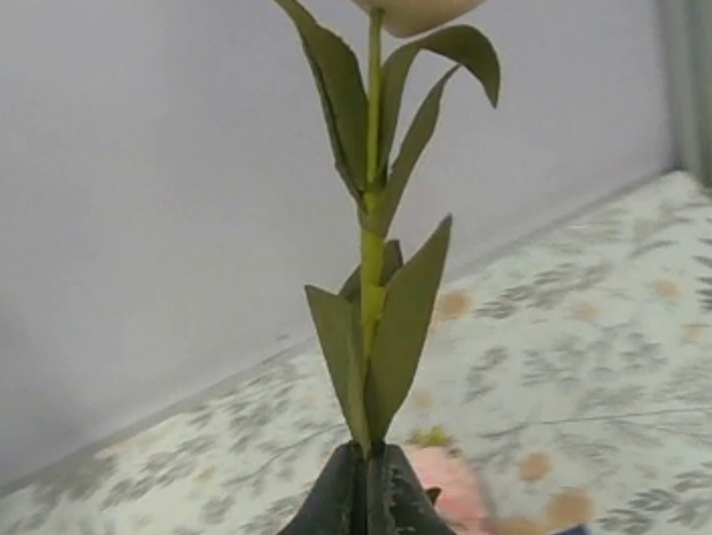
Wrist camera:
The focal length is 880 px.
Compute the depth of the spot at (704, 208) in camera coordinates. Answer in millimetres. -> 663 millimetres
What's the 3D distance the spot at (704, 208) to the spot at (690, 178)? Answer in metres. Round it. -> 0.03 metres
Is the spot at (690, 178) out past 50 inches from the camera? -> nope
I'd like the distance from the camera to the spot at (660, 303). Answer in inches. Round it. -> 24 inches
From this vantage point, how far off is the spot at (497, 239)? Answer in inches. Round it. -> 28 inches
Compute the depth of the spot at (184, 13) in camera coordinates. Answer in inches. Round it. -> 21 inches
